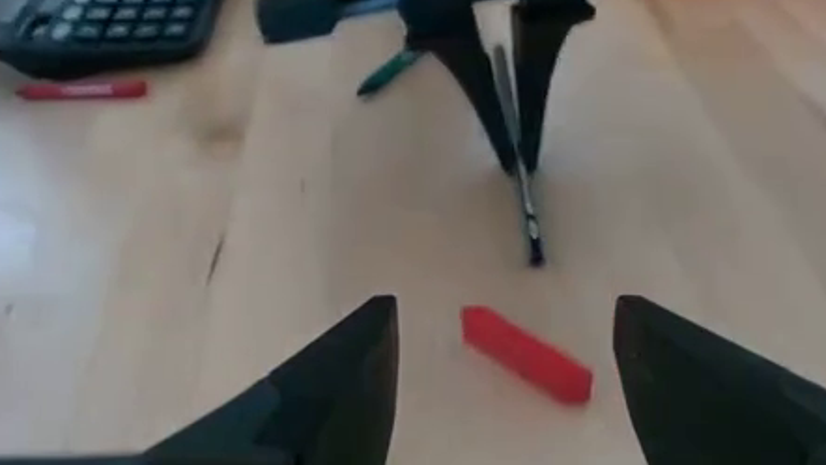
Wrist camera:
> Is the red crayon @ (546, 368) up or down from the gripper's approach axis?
Down.
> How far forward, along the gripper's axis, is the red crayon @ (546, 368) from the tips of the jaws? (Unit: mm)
~76 mm.
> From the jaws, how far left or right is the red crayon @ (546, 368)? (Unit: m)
0.018 m to the right.
